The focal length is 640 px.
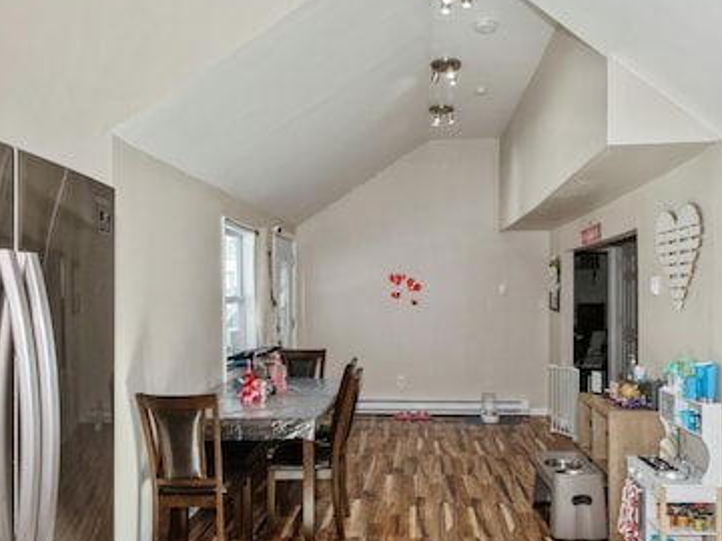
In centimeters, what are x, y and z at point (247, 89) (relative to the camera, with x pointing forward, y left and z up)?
(350, 60, 98)

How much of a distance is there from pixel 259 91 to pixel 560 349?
466cm

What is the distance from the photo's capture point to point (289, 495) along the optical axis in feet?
15.1

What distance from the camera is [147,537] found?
135 inches

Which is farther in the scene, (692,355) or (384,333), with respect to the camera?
(384,333)

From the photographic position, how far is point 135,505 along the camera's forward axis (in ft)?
10.9

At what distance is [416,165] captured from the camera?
7.83m

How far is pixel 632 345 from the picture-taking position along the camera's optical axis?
16.5 ft

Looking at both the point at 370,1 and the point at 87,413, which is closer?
the point at 87,413

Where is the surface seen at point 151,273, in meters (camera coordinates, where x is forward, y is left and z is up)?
(3.54, 1.12, -0.02)

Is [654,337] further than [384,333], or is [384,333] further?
[384,333]

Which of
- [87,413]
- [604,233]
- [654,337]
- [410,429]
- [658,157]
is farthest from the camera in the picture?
[410,429]

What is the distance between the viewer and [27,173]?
4.32ft

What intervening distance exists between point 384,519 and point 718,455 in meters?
2.04

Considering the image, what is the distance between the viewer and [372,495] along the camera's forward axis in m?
4.59

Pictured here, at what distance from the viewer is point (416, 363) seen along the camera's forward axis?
7776 millimetres

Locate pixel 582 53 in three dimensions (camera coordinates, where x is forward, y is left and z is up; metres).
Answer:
(3.72, -1.33, 1.30)

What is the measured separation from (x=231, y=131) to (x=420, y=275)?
14.0 ft

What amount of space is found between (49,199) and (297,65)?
2.42m

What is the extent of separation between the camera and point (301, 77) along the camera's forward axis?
374 cm

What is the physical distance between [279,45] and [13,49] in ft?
4.09

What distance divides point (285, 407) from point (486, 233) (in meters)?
4.48

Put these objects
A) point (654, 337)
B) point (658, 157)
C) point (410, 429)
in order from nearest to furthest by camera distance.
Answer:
point (658, 157) → point (654, 337) → point (410, 429)
